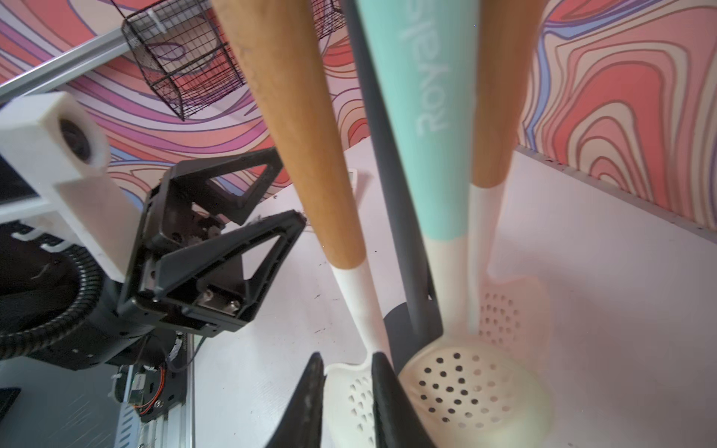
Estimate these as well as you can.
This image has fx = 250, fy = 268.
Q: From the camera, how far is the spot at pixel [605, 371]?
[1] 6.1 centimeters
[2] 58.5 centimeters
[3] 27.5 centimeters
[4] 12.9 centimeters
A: [3]
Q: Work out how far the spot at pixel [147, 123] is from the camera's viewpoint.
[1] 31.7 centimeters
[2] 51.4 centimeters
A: [2]
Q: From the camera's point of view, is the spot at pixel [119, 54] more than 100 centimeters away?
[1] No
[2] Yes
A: [1]
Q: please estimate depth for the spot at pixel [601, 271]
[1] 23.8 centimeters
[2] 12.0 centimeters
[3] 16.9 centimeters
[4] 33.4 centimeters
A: [4]
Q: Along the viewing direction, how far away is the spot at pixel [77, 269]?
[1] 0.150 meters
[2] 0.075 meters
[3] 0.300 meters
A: [1]
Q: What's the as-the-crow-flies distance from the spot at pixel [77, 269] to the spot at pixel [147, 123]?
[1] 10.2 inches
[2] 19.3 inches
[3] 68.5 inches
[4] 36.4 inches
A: [2]
